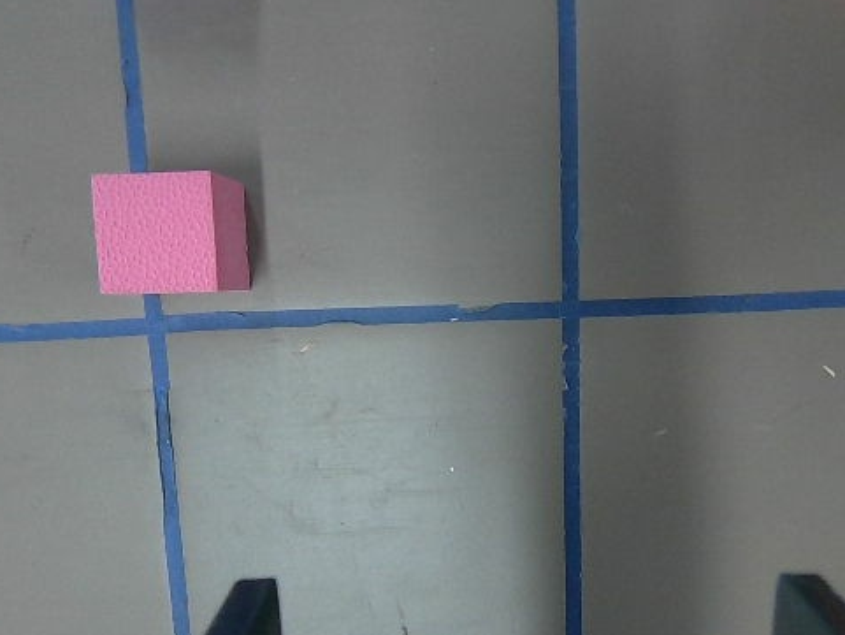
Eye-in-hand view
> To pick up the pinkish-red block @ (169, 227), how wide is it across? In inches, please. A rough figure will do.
About 3 inches.
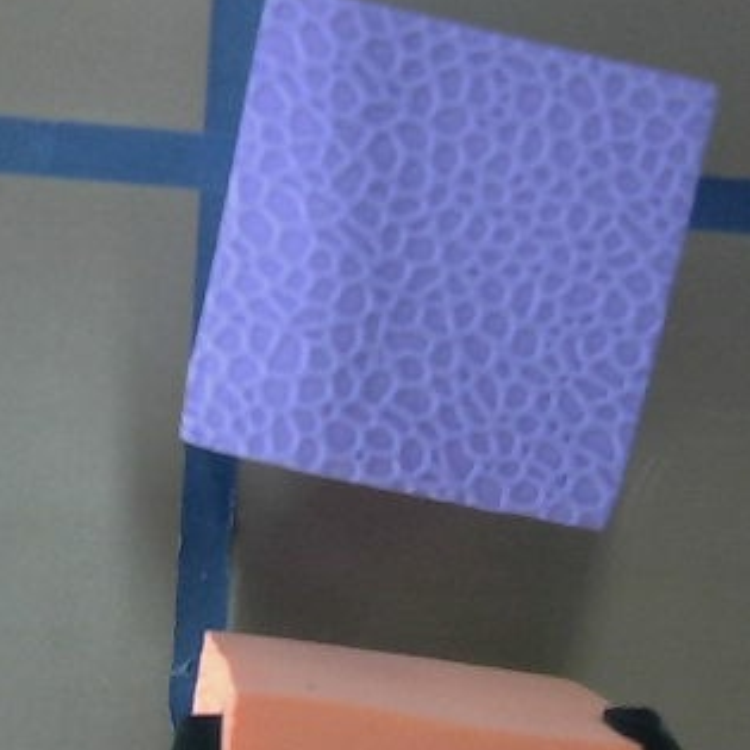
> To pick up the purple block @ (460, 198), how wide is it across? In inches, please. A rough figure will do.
About 2 inches.
